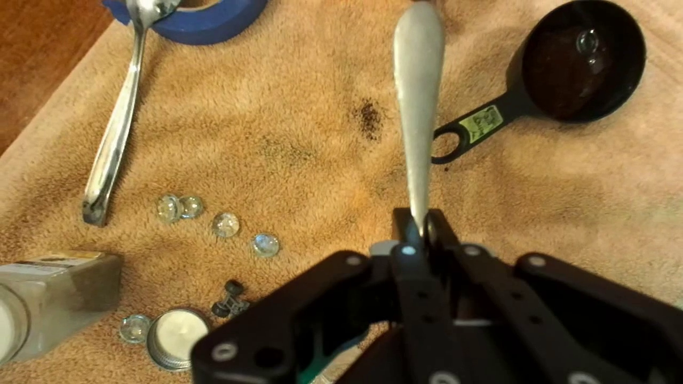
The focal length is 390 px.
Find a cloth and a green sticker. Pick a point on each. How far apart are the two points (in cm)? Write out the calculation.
Cloth: pixel (267, 134), depth ~ 28.6 cm
Green sticker: pixel (484, 120), depth ~ 26.6 cm
Offset in the image plane ~ 15.2 cm
Depth offset = 28.6 - 26.6 = 2.0 cm
Straight-line distance = sqrt(offset in the image plane**2 + depth offset**2) = sqrt(15.2**2 + 2.0**2) = 15.3 cm
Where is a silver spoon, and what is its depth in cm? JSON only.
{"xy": [418, 35], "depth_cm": 17.8}
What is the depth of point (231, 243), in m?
0.286
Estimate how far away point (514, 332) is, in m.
0.085
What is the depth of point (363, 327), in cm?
12.4
